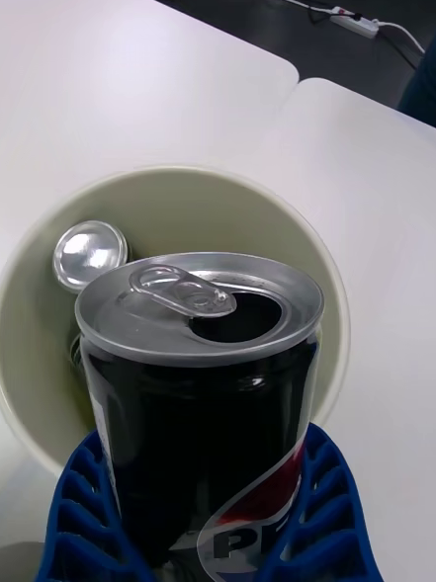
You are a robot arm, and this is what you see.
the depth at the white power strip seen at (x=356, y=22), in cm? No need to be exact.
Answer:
around 199 cm
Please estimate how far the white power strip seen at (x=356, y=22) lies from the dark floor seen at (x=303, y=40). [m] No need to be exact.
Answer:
around 0.30 m
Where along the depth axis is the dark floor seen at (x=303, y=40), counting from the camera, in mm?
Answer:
around 1965 mm
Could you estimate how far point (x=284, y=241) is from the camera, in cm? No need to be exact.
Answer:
around 27 cm
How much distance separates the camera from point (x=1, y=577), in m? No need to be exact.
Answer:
around 0.35 m
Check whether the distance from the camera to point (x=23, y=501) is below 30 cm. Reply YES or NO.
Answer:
NO
